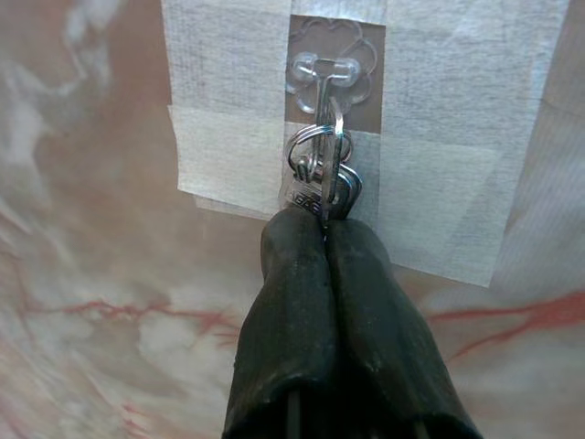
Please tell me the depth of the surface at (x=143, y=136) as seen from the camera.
about 4.7 in

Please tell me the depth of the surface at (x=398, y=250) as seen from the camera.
about 4.5 in

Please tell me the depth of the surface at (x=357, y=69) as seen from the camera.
about 3.5 in

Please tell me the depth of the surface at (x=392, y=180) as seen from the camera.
about 4.0 in

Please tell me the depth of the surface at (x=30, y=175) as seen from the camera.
about 5.7 in

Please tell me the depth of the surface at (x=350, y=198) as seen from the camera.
about 4.1 in

